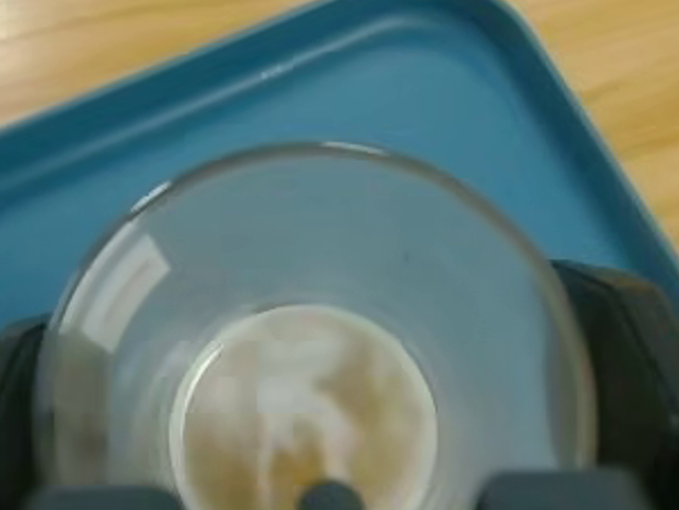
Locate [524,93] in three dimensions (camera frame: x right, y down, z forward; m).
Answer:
(0.054, -0.046, 0.207)

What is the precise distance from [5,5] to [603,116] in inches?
7.05

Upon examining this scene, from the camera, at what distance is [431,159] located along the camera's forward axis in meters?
0.199

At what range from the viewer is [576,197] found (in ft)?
0.653

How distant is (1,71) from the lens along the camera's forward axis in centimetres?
19.6

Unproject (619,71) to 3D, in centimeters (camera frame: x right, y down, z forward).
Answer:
(8.4, -5.5, 21.6)

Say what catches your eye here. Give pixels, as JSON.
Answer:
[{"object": "small clear drinking glass", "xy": [319, 330]}]

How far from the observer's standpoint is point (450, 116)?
204 mm

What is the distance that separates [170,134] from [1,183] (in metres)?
0.048

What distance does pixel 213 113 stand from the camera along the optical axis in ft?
0.644

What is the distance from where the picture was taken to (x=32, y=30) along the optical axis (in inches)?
7.92

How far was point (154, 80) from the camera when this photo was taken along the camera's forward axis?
0.623ft

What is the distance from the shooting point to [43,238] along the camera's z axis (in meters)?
0.179
